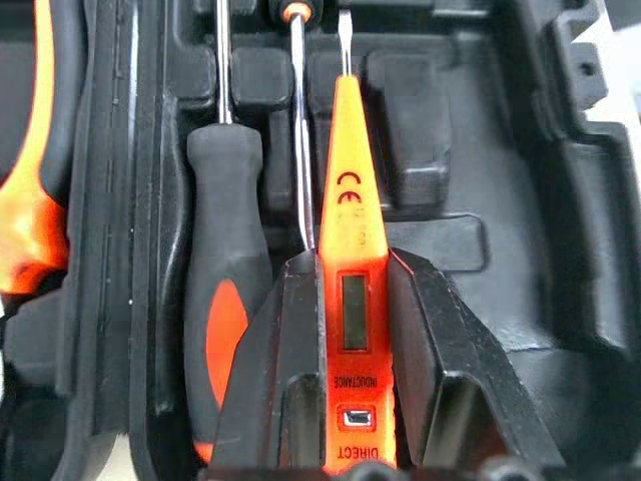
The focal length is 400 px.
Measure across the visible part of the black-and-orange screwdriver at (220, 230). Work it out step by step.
Real size ≈ 1.9 cm
Edge pixels: (193, 230), (263, 231)
Size in pixels = √((263 − 193)² + (231 − 230)²) = 70 px
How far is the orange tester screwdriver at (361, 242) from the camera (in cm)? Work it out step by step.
Real size ≈ 1.6 cm
Edge pixels: (318, 244), (386, 242)
Size in pixels = √((386 − 318)² + (244 − 242)²) = 68 px
Depth = focal length × real size ÷ size in pixels = 400 × 1.6 ÷ 68 = 9.4 cm
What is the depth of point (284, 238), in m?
0.12
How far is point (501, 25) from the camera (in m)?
0.14
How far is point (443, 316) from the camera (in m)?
0.07
